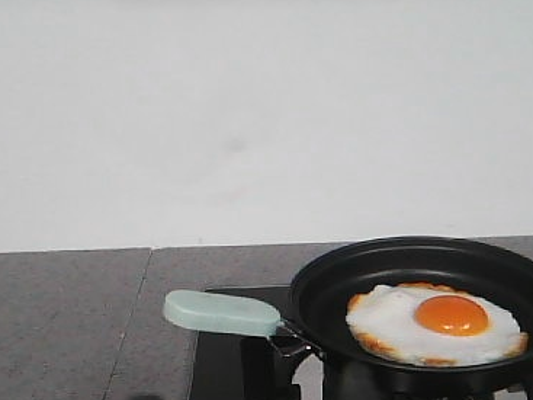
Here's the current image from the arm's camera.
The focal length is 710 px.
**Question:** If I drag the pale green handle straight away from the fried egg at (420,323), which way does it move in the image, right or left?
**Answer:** left

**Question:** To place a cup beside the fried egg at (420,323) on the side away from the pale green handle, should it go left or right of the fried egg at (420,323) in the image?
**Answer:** right

